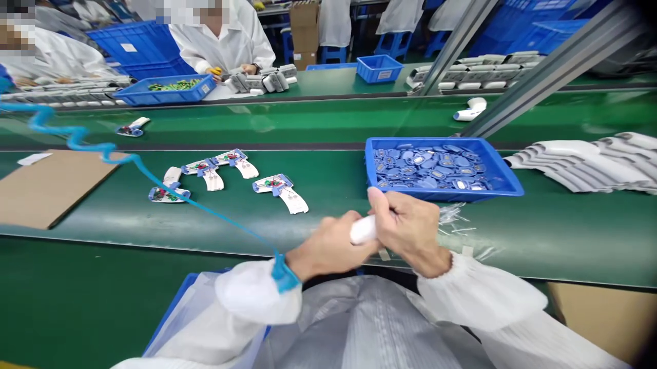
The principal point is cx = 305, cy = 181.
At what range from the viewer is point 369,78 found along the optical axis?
0.649 meters

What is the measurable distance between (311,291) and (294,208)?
11.34 inches

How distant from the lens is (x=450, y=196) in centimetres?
32.1

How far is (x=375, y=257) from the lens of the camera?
0.952 feet

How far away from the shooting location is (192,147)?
3.472 ft

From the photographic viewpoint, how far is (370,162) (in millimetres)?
336

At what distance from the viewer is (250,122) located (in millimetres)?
1173

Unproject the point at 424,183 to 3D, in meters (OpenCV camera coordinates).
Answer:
(0.234, 0.004, 0.316)

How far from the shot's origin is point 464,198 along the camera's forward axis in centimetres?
32.2

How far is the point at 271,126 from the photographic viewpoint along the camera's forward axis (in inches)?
47.25

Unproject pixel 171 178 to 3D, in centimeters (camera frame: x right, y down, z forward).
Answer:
(-36.8, -1.4, 43.4)

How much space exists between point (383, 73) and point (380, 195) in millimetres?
748

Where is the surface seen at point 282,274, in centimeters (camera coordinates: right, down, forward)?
(-2.8, 14.6, 18.9)

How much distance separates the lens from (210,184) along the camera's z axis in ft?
1.359

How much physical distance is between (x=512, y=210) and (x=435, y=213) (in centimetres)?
31.7

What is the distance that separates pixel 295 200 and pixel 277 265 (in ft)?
0.597
